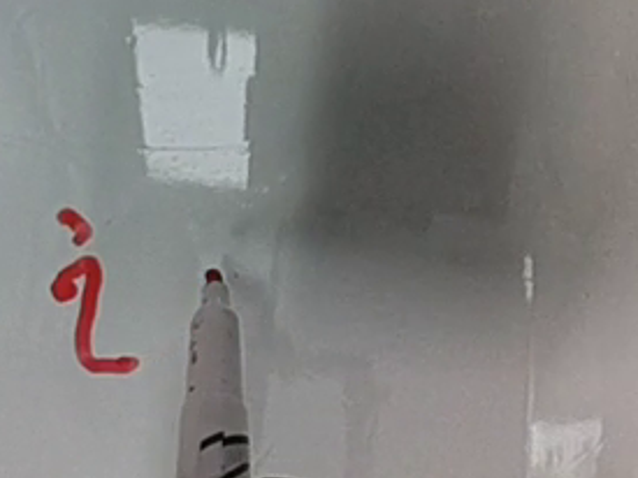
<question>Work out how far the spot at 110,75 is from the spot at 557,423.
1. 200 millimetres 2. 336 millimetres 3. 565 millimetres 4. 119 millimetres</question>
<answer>4</answer>
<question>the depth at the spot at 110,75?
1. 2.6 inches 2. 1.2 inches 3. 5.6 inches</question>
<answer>3</answer>
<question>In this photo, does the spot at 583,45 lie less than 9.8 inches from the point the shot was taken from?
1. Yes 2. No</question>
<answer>1</answer>
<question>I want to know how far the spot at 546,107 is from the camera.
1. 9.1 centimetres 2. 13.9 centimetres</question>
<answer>2</answer>
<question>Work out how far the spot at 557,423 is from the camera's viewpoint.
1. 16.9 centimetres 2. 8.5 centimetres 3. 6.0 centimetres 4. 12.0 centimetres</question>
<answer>1</answer>
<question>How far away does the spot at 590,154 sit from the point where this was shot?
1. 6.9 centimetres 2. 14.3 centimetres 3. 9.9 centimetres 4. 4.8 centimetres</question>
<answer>2</answer>
